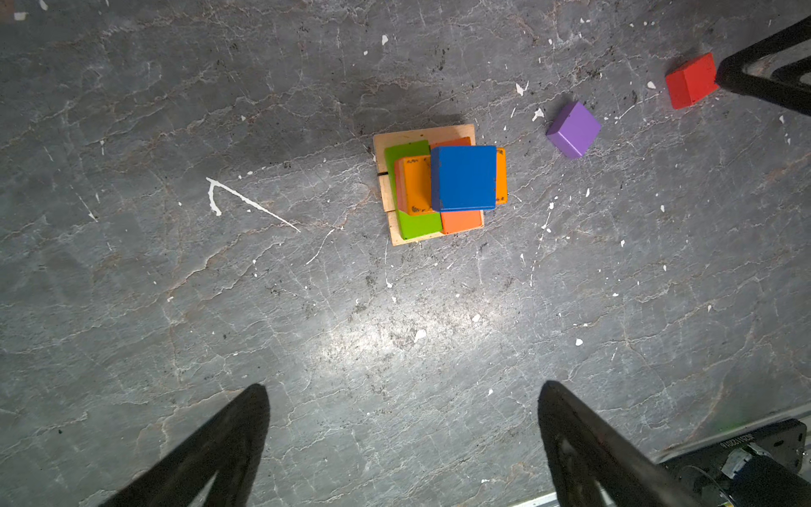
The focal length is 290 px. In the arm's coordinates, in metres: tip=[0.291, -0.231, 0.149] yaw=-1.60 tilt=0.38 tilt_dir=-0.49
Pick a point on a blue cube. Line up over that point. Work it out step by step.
Blue cube: pixel (464, 178)
Where the gripper would land: (372, 284)
Offset right in the image ≈ 0.039 m
Offset up in the image ≈ 0.072 m
Image right, in the arm's axes = (cos(yaw), sin(yaw)) = (cos(-1.60), sin(-1.60)) = (-0.029, -1.000)
Image up, in the arm's axes = (-sin(yaw), cos(yaw)) = (1.000, -0.029)
Move = offset right · image right + offset up · image up = 0.039 · (-0.029, -1.000) + 0.072 · (1.000, -0.029) = (0.071, -0.041) m
Goal = tip + move = (0.291, -0.231) + (0.071, -0.041) = (0.362, -0.272) m
Length of the move = √(0.071² + (-0.041)²) = 0.082 m
Lined up to begin with (within 0.02 m)? 0.082 ≥ 0.02, so no
